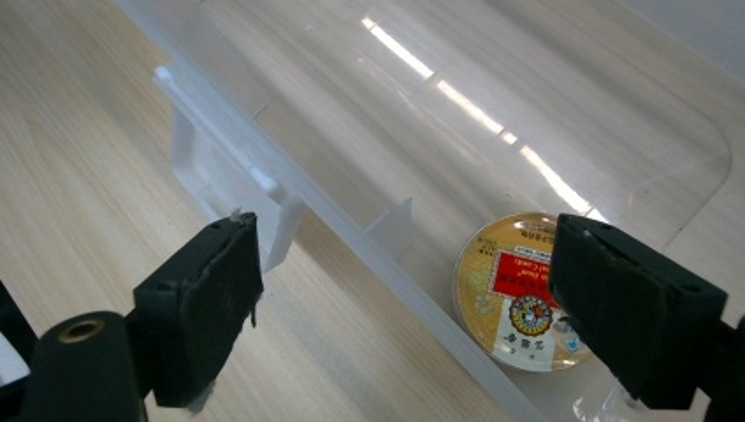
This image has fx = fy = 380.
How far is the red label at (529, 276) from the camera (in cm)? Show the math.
Actual span ≈ 1.6 cm
Opposite edges: (525, 294), (534, 260)
Apparent span = √((534 - 525)² + (294 - 260)²) = 35 px
Distance from the camera = focal length × actual span / apparent span = 380 × 1.6 / 35 = 17.4 cm
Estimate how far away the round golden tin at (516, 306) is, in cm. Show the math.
Actual span ≈ 6.4 cm
Opposite edges: (495, 222), (533, 370)
Apparent span = √((533 - 495)² + (370 - 222)²) = 153 px
Distance from the camera = focal length × actual span / apparent span = 380 × 6.4 / 153 = 15.9 cm
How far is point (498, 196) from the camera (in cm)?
20.5
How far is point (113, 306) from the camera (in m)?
0.213
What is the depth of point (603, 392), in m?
0.180
